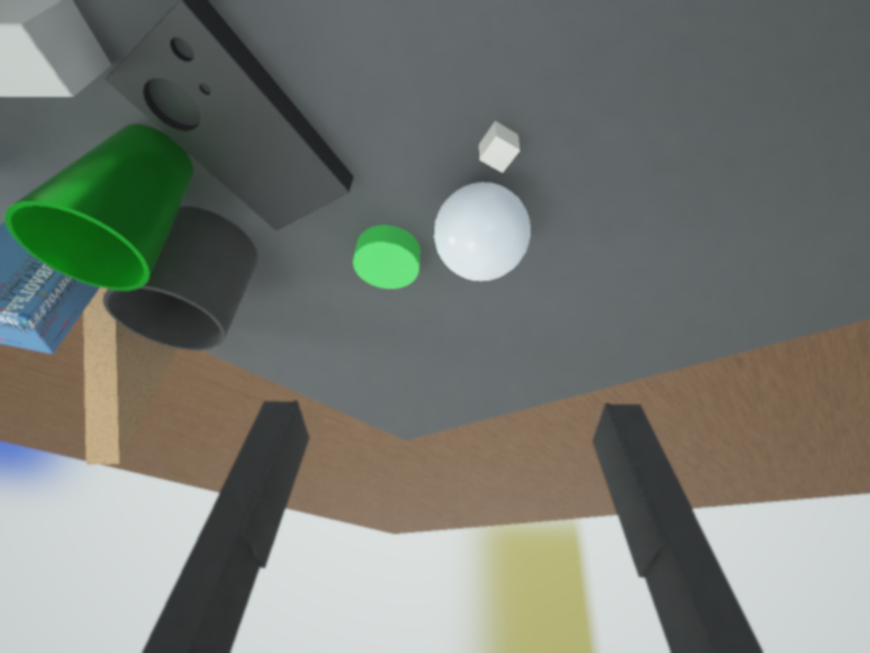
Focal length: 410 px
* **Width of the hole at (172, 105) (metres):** 0.03 m
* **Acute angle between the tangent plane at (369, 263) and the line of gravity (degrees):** 90 degrees
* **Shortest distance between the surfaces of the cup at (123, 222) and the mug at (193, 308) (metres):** 0.01 m
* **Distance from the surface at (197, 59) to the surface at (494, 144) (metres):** 0.18 m
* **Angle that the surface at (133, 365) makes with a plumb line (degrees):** 0 degrees
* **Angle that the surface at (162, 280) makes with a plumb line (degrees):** 1 degree
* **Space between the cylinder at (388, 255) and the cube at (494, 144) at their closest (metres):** 0.10 m
